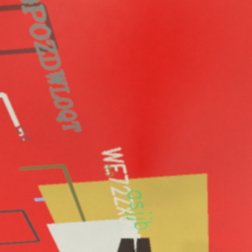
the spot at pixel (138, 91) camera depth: 4.2 inches
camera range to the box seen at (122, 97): 4.3 inches
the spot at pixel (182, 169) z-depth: 4.9 inches
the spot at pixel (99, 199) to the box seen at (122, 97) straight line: 1.8 inches
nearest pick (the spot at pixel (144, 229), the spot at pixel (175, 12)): The spot at pixel (175, 12)
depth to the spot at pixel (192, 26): 3.7 inches
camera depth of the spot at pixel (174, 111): 4.3 inches
